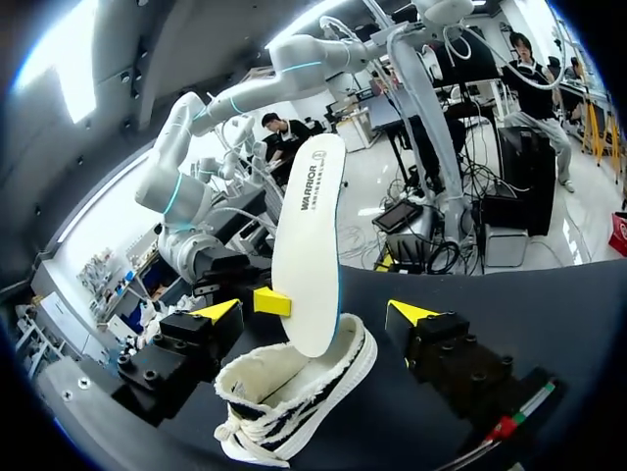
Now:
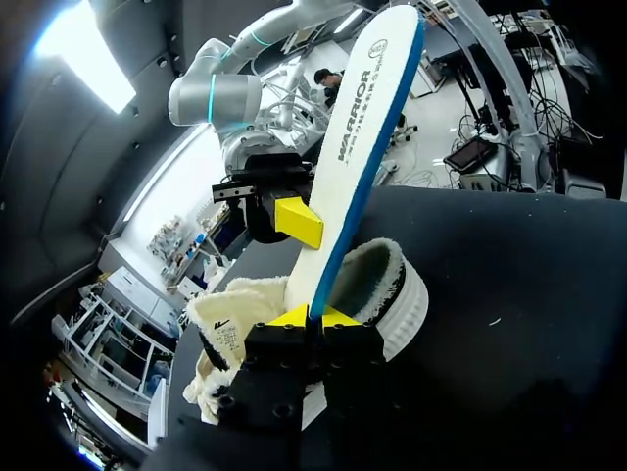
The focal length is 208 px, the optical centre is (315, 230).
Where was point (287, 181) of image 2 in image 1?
moved
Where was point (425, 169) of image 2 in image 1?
[353, 224]
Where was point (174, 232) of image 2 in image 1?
[104, 264]
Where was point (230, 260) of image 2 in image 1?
[167, 306]
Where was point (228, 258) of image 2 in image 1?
[165, 304]
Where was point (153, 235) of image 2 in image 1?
[83, 263]
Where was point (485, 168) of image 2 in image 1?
[410, 228]
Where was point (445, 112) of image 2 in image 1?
[376, 169]
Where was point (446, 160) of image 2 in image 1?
[374, 221]
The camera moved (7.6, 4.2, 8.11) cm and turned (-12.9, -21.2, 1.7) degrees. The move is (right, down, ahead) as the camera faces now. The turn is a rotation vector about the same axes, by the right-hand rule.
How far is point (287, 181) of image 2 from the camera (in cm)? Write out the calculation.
In image 1: it moved, so can't triangulate
Estimated depth ~ 20.2 cm
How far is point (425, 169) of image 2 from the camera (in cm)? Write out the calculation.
In image 1: (353, 224)
Lens distortion: too large to triangulate
Estimated depth ~ 157.1 cm
